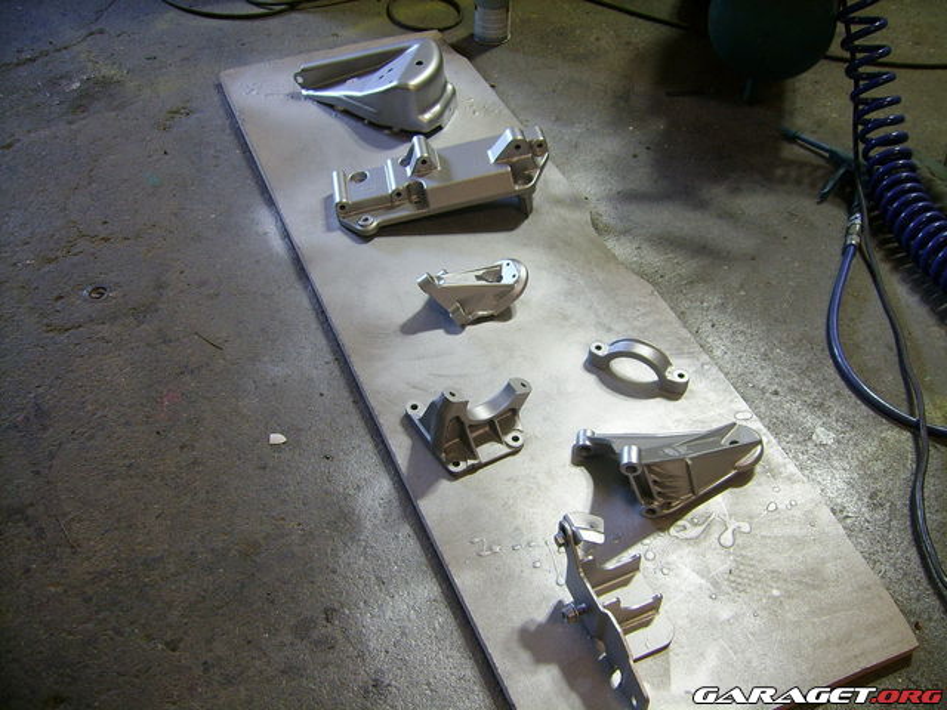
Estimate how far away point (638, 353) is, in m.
1.159
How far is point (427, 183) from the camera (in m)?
1.333
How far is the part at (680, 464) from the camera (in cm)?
104.7
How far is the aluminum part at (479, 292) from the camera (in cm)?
123.5
